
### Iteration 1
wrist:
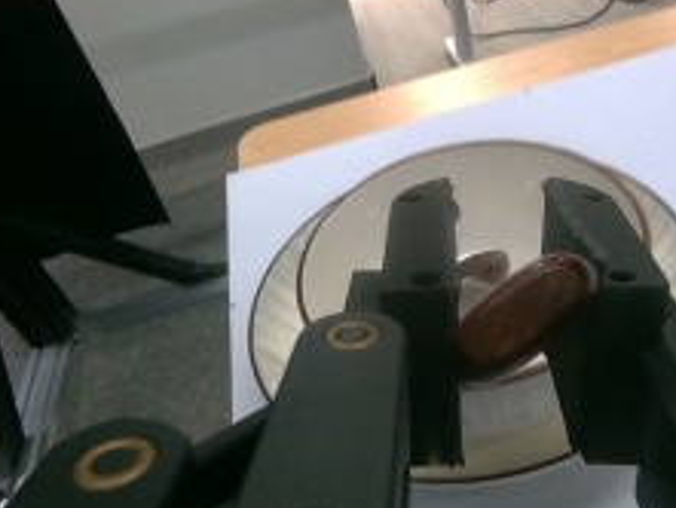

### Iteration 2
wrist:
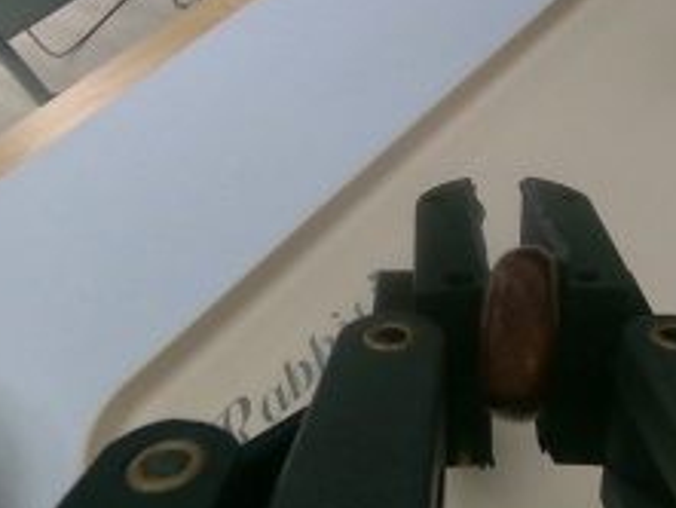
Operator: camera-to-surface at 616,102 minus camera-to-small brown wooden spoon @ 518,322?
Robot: about 0.7 feet
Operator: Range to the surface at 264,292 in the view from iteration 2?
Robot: about 0.9 feet
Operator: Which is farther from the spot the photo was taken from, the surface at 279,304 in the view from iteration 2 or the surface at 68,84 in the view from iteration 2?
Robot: the surface at 68,84 in the view from iteration 2
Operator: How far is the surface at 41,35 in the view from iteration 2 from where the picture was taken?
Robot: about 7.7 feet
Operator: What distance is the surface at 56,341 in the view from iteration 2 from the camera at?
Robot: about 1.1 feet
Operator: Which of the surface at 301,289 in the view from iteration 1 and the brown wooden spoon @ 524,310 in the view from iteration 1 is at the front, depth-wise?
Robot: the brown wooden spoon @ 524,310 in the view from iteration 1
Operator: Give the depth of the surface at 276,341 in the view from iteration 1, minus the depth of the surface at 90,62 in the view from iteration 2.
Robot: -6.0 feet
